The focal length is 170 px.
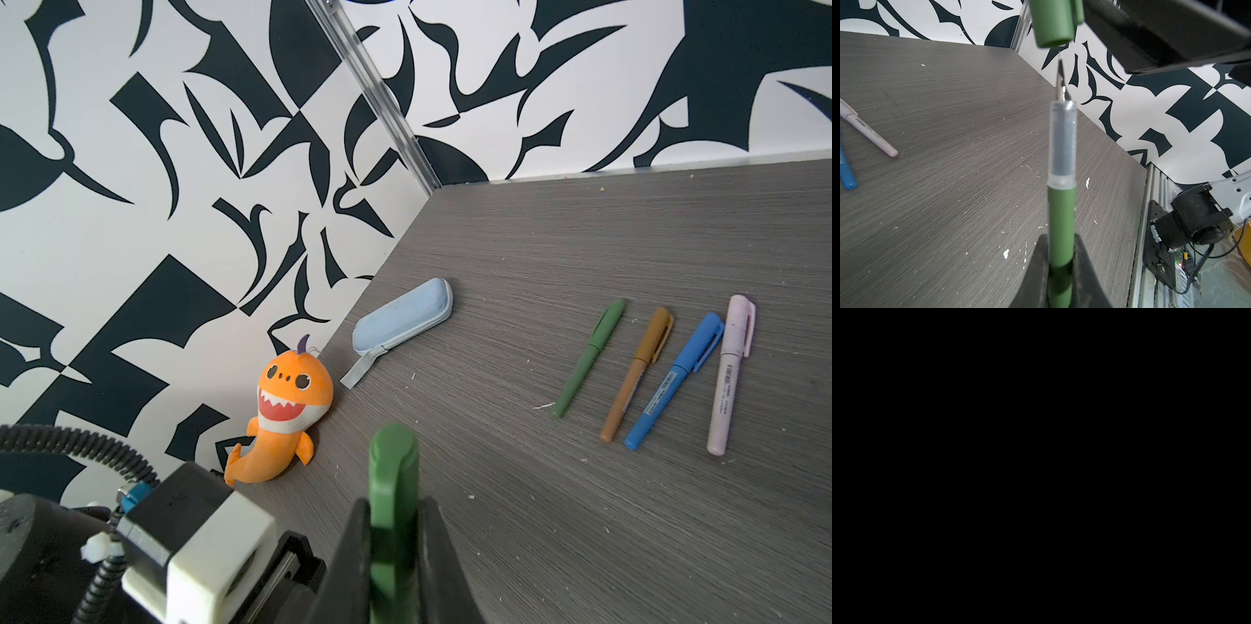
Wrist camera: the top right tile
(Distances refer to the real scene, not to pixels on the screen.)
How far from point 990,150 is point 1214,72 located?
0.658 m

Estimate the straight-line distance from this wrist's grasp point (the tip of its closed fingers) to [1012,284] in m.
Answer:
0.176

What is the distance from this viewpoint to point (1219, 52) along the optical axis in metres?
0.058

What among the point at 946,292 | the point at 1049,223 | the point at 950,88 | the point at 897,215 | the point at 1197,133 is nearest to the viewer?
the point at 1049,223

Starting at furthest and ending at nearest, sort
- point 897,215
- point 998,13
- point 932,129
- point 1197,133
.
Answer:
point 998,13, point 1197,133, point 932,129, point 897,215

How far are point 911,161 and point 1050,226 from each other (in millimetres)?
283

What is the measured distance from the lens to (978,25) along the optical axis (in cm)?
60.5

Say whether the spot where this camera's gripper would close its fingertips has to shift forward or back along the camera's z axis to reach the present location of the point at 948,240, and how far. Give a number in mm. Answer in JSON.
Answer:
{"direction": "forward", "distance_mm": 131}

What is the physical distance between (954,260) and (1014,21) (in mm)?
804

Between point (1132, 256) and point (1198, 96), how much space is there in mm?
504

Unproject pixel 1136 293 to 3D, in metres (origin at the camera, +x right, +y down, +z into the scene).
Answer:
(0.157, 0.224, 0.292)

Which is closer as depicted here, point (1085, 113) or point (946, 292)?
point (946, 292)

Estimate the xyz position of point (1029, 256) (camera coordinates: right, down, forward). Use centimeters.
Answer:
(-2.1, 13.9, 25.7)

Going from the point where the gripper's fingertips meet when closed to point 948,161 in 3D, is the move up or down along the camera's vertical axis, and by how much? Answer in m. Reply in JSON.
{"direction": "up", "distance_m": 0.036}

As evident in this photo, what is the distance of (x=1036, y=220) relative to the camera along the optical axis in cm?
29.6

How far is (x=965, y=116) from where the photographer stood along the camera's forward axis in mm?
373

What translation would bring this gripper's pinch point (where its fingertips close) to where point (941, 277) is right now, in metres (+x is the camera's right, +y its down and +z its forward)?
(-0.121, 0.081, 0.108)

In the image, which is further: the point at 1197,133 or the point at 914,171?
the point at 1197,133

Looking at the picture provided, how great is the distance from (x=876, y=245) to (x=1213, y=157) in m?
0.828

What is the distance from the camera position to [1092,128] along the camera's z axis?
0.618 meters

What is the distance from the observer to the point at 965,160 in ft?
1.008

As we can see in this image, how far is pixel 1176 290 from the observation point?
12.72 inches

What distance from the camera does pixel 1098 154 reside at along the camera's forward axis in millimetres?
523

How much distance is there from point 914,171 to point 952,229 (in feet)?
0.322

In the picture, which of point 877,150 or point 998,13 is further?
point 998,13

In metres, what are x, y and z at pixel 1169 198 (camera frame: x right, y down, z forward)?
(0.397, 0.133, 0.532)

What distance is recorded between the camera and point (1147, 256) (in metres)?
0.340
